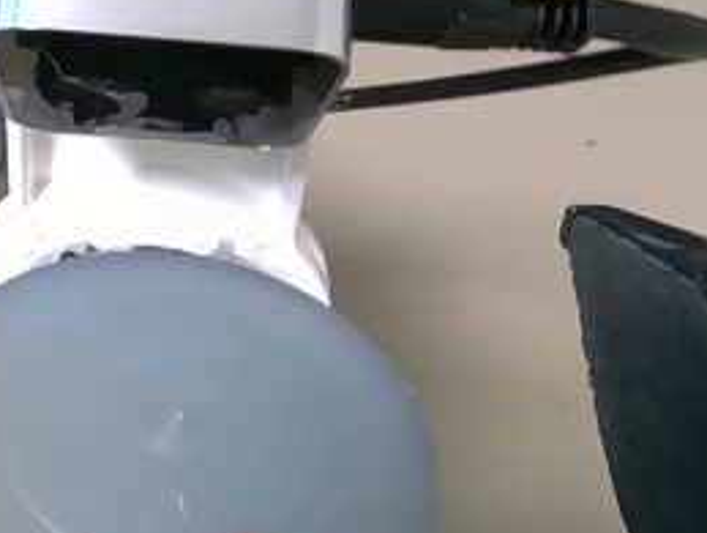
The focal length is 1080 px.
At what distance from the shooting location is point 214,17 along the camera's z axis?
135 mm

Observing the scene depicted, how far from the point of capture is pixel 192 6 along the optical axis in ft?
0.44

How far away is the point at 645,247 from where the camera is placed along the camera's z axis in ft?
0.37

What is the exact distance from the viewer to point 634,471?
11.3 cm

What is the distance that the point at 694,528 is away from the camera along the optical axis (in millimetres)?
102

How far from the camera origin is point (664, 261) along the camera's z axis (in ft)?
0.36

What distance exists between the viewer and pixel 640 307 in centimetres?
11.4

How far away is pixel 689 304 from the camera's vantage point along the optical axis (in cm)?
10.4
